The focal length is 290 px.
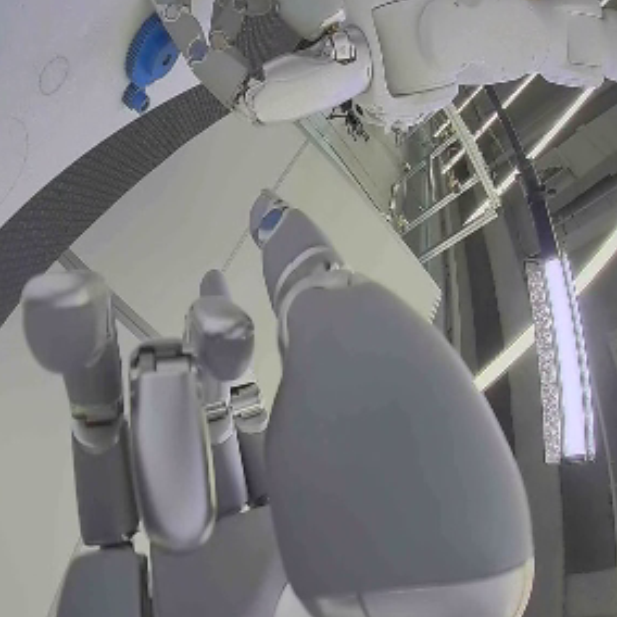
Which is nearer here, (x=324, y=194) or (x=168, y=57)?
(x=168, y=57)

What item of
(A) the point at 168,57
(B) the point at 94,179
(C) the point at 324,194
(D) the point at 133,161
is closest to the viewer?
(A) the point at 168,57

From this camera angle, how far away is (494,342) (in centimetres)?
210.3

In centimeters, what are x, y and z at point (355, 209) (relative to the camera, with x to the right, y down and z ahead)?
(19.8, -33.7, 121.4)

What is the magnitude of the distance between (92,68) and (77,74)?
0.01 meters

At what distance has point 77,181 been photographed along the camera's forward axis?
234 mm

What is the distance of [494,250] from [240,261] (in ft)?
7.81

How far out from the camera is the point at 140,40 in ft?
0.57

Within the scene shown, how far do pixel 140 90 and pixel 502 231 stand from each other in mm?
2966

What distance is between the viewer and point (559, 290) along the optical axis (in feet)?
1.71

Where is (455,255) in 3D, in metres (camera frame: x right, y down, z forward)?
(1.426, -0.426, 2.640)

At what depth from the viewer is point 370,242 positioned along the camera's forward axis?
124.6 centimetres

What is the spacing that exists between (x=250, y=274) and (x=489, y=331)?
6.679ft

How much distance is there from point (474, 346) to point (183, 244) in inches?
88.85

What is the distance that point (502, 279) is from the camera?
223.1cm

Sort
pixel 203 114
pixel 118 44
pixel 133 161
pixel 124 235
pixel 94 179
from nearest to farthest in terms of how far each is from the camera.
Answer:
pixel 118 44 < pixel 94 179 < pixel 133 161 < pixel 203 114 < pixel 124 235

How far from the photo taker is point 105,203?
32.9 centimetres

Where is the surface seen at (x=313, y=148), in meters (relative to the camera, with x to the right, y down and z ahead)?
(0.023, -0.519, 1.126)

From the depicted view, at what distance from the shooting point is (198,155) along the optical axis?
3.309ft

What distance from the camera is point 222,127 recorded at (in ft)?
3.34

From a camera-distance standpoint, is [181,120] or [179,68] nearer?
[179,68]

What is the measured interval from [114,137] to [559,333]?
2.657 ft

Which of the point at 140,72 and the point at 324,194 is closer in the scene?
the point at 140,72
